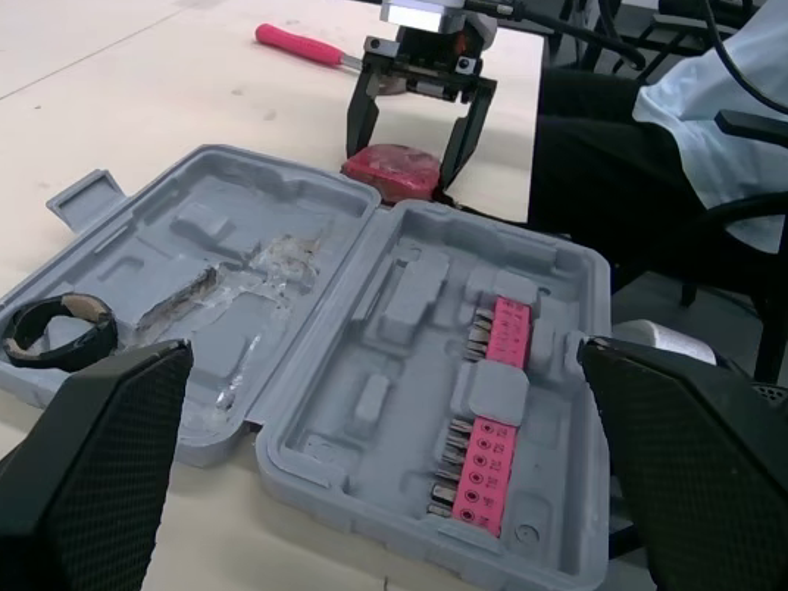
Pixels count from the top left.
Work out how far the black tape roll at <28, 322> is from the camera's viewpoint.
Approx. 243 mm.
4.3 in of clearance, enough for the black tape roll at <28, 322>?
Yes.
